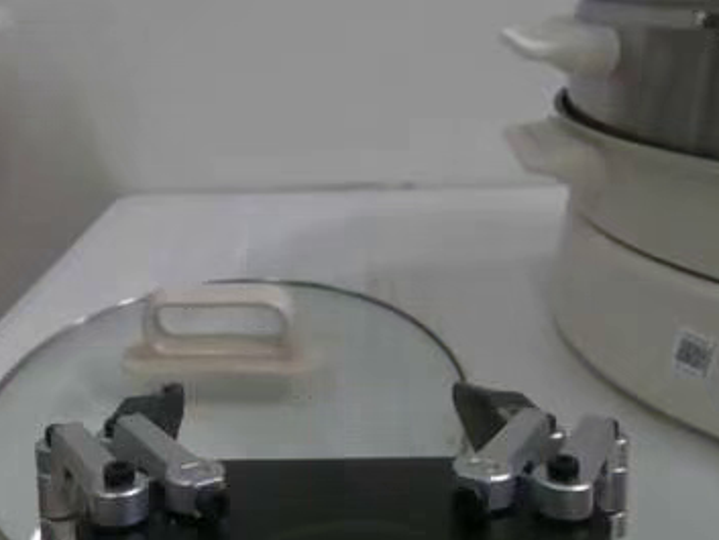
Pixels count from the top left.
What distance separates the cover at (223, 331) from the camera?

Roughly 37.9 cm.

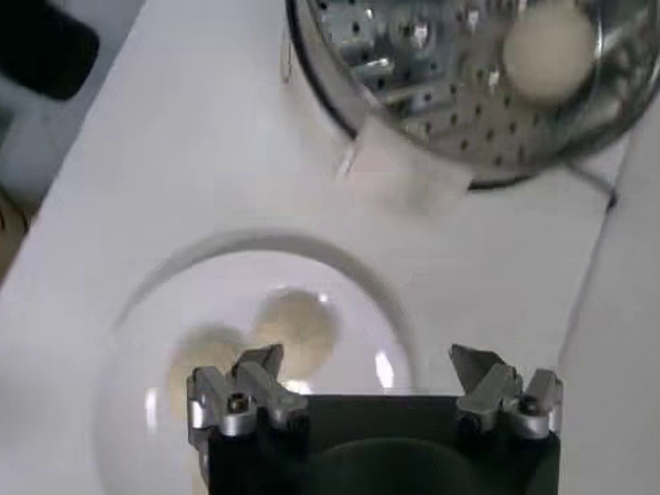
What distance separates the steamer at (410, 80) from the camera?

Roughly 36.3 cm.

